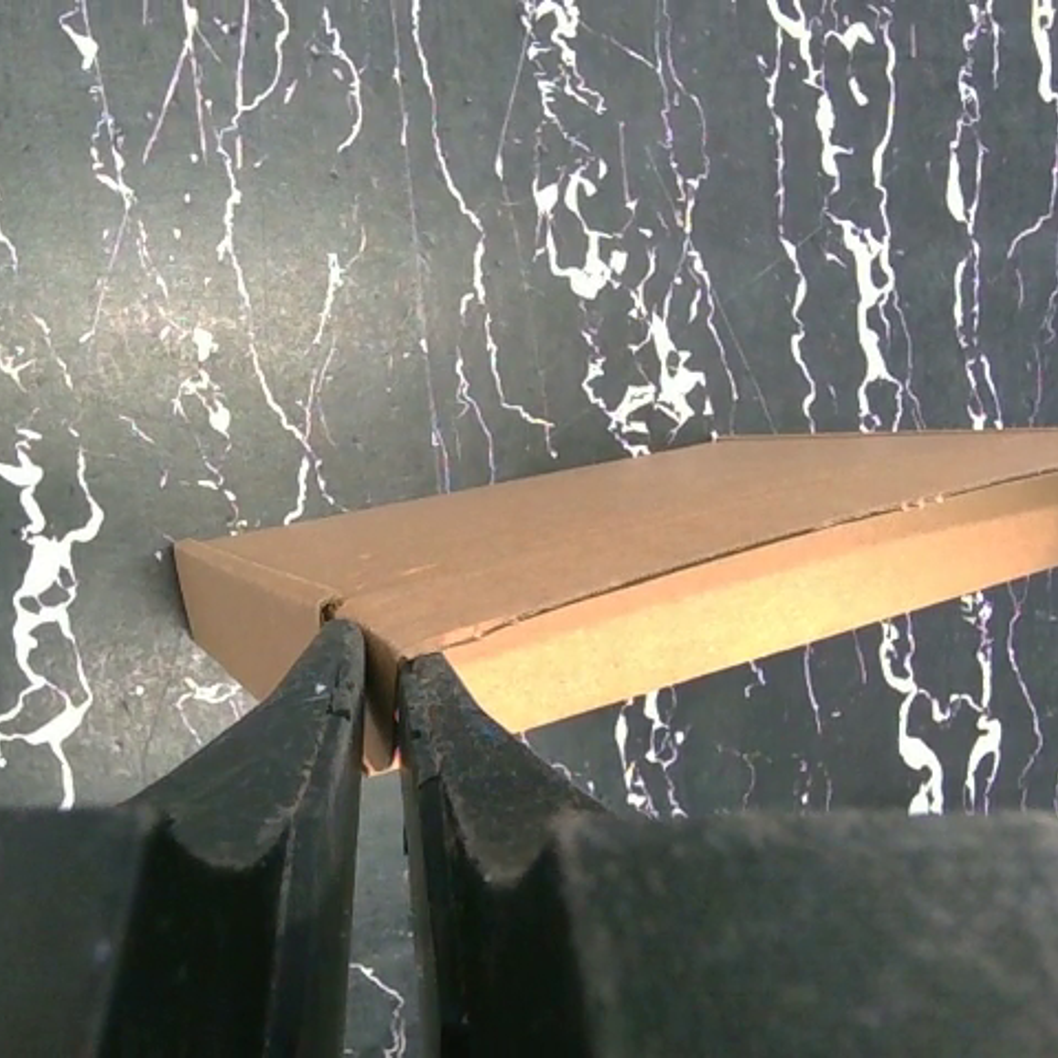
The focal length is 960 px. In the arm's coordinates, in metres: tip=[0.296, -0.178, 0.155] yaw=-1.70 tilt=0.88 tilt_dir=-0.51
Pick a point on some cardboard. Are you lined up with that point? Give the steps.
Cardboard: pixel (607, 578)
Where the gripper would land if lowered straight down: (256, 597)
Error right in the image ≈ 0.048 m
Error up in the image ≈ 0.007 m
Image right, in the arm's axes = (cos(yaw), sin(yaw)) = (cos(-1.70), sin(-1.70)) = (-0.129, -0.992)
Image up, in the arm's axes = (-sin(yaw), cos(yaw)) = (0.992, -0.129)
Move = error right × image right + error up × image up = 0.048 × (-0.129, -0.992) + 0.007 × (0.992, -0.129) = (0.001, -0.049) m
Goal = tip + move = (0.296, -0.178) + (0.001, -0.049) = (0.297, -0.227) m
Length of the move = √(0.001² + (-0.049)²) = 0.049 m
Lined up (within 0.02 m)? 0.049 ≥ 0.02, so no
